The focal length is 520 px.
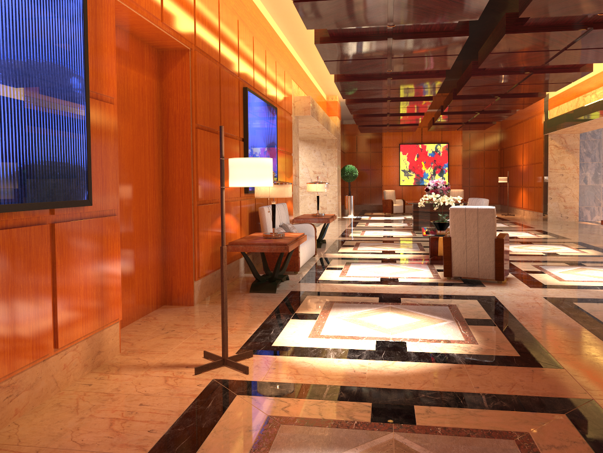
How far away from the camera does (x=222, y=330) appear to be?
362cm

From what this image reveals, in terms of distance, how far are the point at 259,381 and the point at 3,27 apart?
2.46 m

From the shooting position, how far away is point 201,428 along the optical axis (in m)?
2.70

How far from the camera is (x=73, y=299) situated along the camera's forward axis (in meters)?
3.27

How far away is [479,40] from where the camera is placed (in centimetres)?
1072

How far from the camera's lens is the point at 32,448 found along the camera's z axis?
2.51 m

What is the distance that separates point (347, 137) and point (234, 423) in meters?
22.0

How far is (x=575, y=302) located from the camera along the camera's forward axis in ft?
17.9

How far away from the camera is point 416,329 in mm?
4493

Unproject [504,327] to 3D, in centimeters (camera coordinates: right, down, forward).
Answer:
(177, 106, 454)

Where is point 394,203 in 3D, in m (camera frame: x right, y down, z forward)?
(3.79, -0.07, 21.31)

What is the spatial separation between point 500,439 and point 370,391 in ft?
2.69

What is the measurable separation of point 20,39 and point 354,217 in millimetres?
16945

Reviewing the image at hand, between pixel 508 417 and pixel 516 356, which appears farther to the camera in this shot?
pixel 516 356

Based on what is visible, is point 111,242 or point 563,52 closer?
point 111,242

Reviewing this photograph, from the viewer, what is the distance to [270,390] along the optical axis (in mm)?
3188

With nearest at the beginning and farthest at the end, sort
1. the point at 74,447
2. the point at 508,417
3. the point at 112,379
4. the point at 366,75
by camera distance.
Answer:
the point at 74,447
the point at 508,417
the point at 112,379
the point at 366,75

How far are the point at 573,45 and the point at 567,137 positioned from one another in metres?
9.50

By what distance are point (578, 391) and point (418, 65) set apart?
685 centimetres

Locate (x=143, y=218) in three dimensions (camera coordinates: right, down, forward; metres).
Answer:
(-1.52, 0.12, 5.02)

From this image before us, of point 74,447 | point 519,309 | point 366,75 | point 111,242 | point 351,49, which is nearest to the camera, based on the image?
point 74,447

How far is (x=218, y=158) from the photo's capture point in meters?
6.08

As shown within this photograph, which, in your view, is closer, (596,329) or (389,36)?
(596,329)
